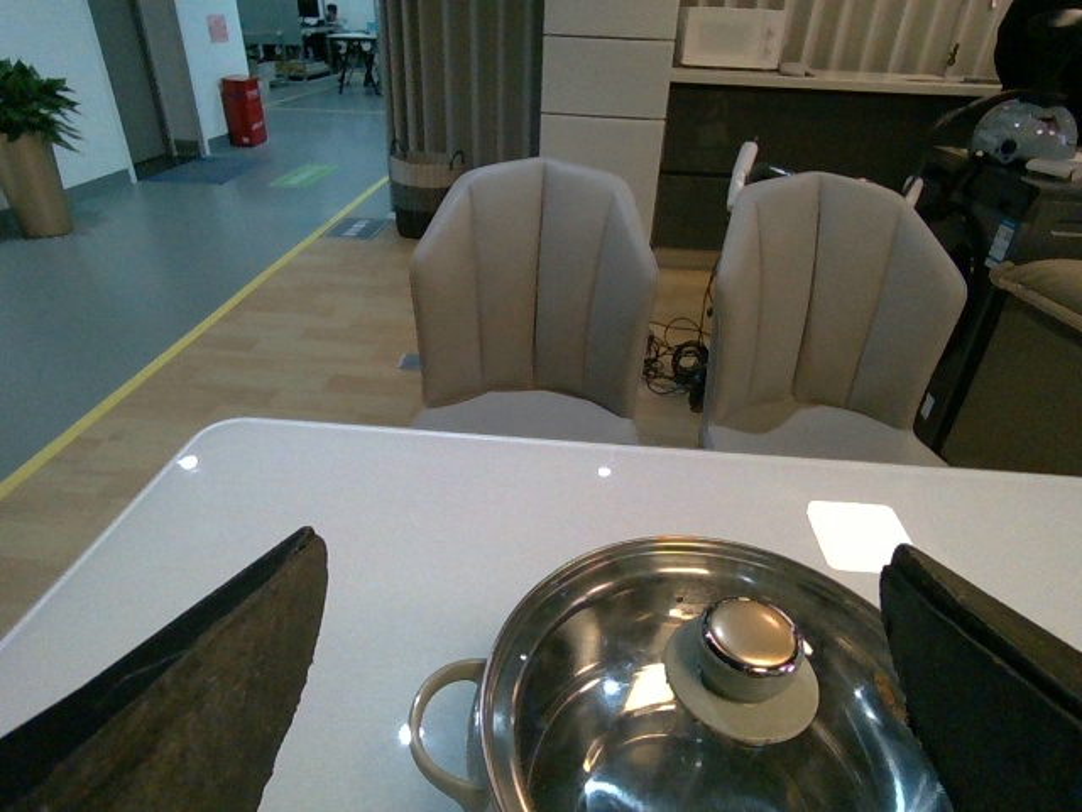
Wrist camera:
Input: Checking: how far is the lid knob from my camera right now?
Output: Roughly 30.2 centimetres
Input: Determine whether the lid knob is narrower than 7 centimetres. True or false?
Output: True
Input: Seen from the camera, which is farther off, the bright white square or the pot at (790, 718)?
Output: The bright white square
